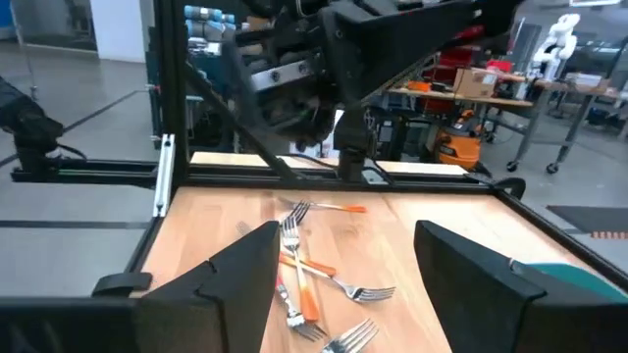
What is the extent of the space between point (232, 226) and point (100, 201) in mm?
2031

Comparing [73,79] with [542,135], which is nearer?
[542,135]

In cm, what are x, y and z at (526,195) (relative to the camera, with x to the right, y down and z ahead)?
(192.8, 17.2, 290.5)

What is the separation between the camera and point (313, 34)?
0.192m

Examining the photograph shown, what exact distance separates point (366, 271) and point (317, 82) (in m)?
0.341

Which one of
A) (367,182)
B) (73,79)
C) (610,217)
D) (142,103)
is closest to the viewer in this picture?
(367,182)

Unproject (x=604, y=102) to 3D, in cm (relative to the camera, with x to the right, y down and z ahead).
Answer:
(461.5, -119.6, 504.7)

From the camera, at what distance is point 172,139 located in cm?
55.3

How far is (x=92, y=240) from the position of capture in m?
1.734

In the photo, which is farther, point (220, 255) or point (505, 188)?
point (505, 188)

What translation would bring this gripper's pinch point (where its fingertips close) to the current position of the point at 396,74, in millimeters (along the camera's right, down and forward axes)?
(35, -77, 72)

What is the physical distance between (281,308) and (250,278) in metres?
0.343

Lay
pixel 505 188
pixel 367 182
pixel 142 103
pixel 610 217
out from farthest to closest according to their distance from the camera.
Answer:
pixel 142 103, pixel 610 217, pixel 505 188, pixel 367 182

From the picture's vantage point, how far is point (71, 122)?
2.981m

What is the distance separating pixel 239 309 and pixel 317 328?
0.331 m

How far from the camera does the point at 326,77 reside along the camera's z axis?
0.649 feet

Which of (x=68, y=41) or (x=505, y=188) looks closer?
(x=505, y=188)

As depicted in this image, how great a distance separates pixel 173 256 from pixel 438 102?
321.5 centimetres

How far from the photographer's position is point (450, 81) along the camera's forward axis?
3.286 meters

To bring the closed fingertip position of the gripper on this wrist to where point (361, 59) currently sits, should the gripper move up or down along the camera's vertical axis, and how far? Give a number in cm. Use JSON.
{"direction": "up", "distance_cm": 8.8}

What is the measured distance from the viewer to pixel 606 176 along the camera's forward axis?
357.7 cm

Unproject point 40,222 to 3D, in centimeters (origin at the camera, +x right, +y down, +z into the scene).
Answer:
(-160.6, 26.2, 182.5)

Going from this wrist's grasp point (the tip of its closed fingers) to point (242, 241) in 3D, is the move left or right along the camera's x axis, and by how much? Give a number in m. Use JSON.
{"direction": "left", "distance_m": 0.031}

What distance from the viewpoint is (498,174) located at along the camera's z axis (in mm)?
3234

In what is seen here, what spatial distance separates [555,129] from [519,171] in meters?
1.100

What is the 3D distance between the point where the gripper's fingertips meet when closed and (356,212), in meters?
0.516

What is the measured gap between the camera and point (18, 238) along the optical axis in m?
1.679
